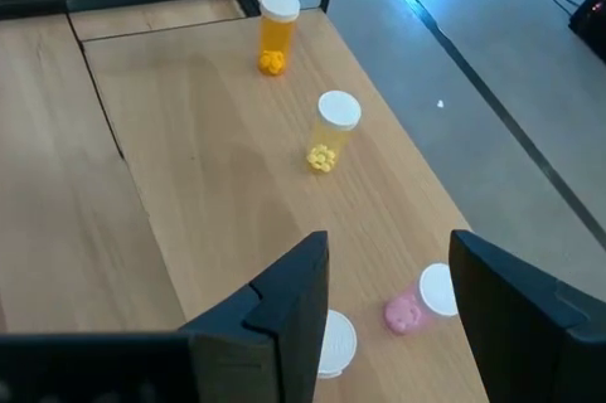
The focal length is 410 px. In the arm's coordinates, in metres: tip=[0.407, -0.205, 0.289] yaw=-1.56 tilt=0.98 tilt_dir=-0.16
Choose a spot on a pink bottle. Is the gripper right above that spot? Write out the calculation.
Pink bottle: pixel (422, 304)
Going straight down, the gripper lands at: (333, 325)
Error right in the picture ≈ 0.044 m
Error up in the picture ≈ 0.015 m
Picture right, in the arm's axes = (cos(yaw), sin(yaw)) = (cos(-1.56), sin(-1.56)) = (0.011, -1.000)
Picture up, in the arm's axes = (-sin(yaw), cos(yaw)) = (1.000, 0.011)
Move = error right × picture right + error up × picture up = 0.044 × (0.011, -1.000) + 0.015 × (1.000, 0.011) = (0.015, -0.044) m
Goal = tip + move = (0.407, -0.205) + (0.015, -0.044) = (0.422, -0.249) m
Length of the move = √(0.015² + (-0.044)²) = 0.046 m
Lined up (within 0.02 m)? 0.046 ≥ 0.02, so no
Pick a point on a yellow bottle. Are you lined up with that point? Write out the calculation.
Yellow bottle: pixel (280, 5)
Going straight down, the gripper lands at: (333, 325)
Error right in the picture ≈ -0.047 m
Error up in the picture ≈ 0.206 m
Picture right, in the arm's axes = (cos(yaw), sin(yaw)) = (cos(-1.56), sin(-1.56)) = (0.011, -1.000)
Picture up, in the arm's axes = (-sin(yaw), cos(yaw)) = (1.000, 0.011)
Move = error right × picture right + error up × picture up = -0.047 × (0.011, -1.000) + 0.206 × (1.000, 0.011) = (0.205, 0.049) m
Goal = tip + move = (0.407, -0.205) + (0.205, 0.049) = (0.612, -0.156) m
Length of the move = √(0.205² + 0.049²) = 0.211 m
Lined up (within 0.02 m)? 0.211 ≥ 0.02, so no
